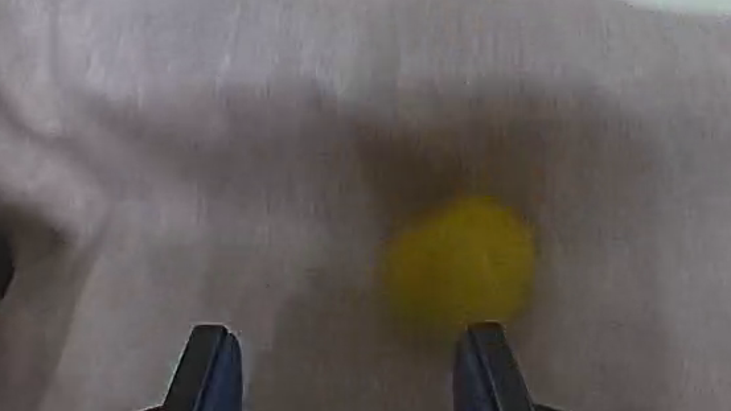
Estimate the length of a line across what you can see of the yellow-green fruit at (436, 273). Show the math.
True size ≈ 2.9 cm
Opposite edges: (382, 290), (534, 244)
Size in pixels = √((534 - 382)² + (290 - 244)²) = 159 px
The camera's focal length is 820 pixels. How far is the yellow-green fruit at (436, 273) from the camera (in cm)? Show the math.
Distance from the camera = focal length · true size / size in pixels = 820 · 2.9 / 159 = 15.0 cm
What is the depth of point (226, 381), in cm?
10.7
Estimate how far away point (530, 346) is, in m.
0.143
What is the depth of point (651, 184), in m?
0.138
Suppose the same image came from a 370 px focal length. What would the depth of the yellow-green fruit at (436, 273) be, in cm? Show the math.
Distance from the camera = focal length · true size / size in pixels = 370 · 2.9 / 159 = 6.7 cm
